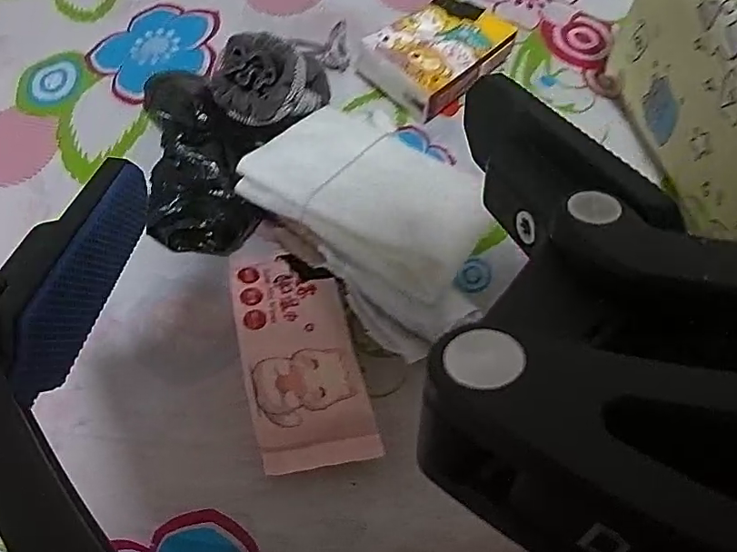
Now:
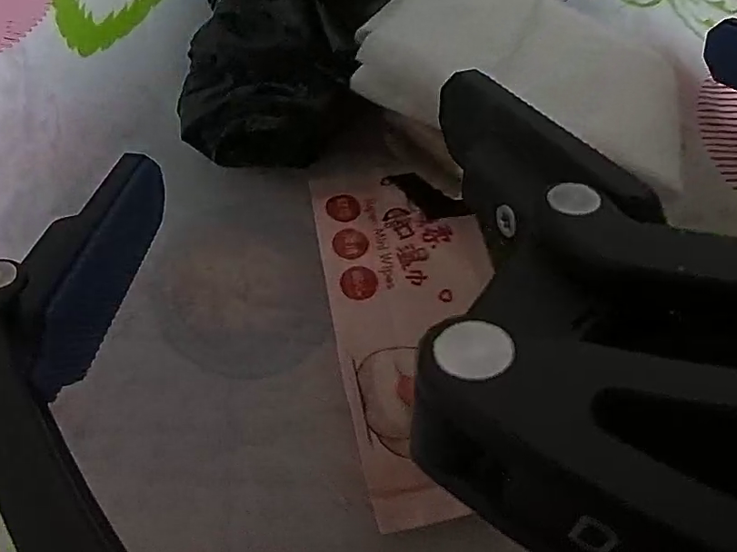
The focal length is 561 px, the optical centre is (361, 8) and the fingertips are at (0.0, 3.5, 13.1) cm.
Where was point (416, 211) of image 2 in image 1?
[295, 276]
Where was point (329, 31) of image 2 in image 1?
[235, 165]
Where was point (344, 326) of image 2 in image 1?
[245, 347]
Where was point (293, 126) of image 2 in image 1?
[215, 225]
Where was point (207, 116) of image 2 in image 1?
[162, 220]
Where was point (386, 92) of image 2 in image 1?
[269, 203]
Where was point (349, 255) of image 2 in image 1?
[250, 303]
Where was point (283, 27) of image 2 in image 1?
[206, 164]
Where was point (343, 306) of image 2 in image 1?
[245, 334]
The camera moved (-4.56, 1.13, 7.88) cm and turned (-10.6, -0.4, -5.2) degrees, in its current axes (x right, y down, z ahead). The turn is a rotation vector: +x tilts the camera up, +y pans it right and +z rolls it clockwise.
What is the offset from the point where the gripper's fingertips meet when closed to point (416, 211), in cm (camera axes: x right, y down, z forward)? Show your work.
In image 1: (295, 276)
Lens distortion: too large to triangulate
Estimated depth ≈ 13.4 cm
Right of the camera ≈ 1.4 cm
Down from the camera ≈ 5.1 cm
From the fingertips = (right, down, depth) − fingertips = (1.4, 5.1, 13.4) − (0.0, 3.5, 13.1) = (1.4, 1.6, 0.3) cm
Between the fingers? maybe
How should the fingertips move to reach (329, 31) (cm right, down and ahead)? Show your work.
In image 1: (235, 165)
Lens distortion: too large to triangulate
Estimated depth ≈ 14.5 cm
Right of the camera = (x − centre x) × depth / focal length = (329 − 361) × 14.5 / 561 = -0.8 cm
Down from the camera = (y − centre y) × depth / focal length = (31 − 8) × 14.5 / 561 = 0.6 cm
From the fingertips = (right, down, depth) − fingertips = (-0.8, 0.6, 14.5) − (0.0, 3.5, 13.1) = (-0.8, -2.9, 1.4) cm
Between the fingers? no
